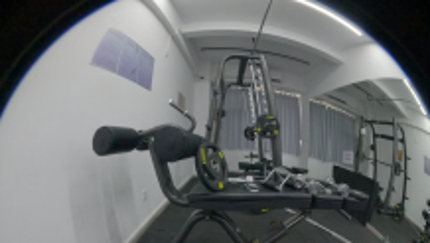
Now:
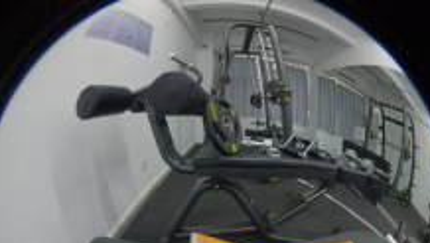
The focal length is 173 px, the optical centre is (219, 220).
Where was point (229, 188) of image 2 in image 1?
[218, 219]
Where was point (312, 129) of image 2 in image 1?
[304, 158]
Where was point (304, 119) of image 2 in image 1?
[297, 148]
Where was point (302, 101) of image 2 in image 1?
[294, 131]
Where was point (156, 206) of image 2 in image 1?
[156, 234]
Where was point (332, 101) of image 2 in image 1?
[323, 127]
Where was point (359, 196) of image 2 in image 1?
[349, 219]
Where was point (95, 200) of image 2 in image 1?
[103, 224]
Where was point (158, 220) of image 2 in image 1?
out of view
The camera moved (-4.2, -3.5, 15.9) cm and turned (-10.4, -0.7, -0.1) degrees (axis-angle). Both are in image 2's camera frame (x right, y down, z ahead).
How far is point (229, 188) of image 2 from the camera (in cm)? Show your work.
In image 1: (218, 219)
Lens distortion: small
Without the rotation = (218, 219) rotated by (10.4, 0.7, 0.1) degrees = (220, 187)
Shift in x = 220 - 229 = -9 px, too small to triangulate
Estimated depth: about 81.2 cm
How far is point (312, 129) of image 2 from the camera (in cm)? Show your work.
In image 1: (304, 158)
Lens distortion: too large to triangulate
Estimated depth: about 371.2 cm
